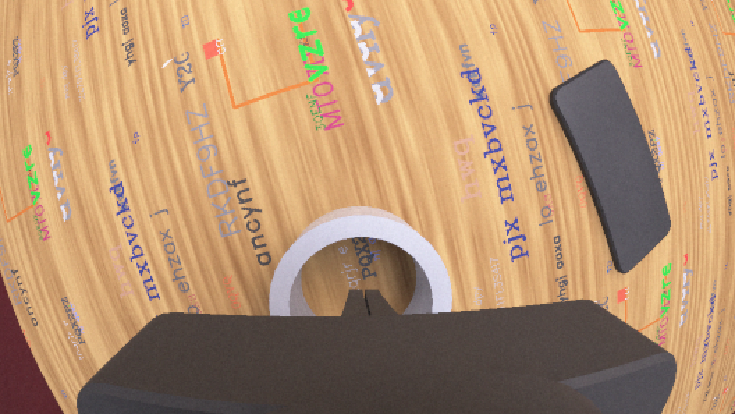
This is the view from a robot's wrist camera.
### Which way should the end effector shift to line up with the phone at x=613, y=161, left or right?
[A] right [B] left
A

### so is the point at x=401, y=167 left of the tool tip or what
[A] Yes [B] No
B

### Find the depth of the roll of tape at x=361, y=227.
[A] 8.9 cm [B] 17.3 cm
B

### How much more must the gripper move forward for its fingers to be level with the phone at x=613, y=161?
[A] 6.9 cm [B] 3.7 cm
A

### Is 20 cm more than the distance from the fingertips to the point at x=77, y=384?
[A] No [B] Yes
A

